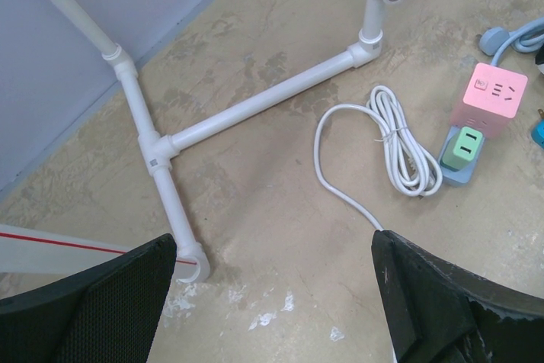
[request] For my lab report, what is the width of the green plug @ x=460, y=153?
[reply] approximately 3.2cm
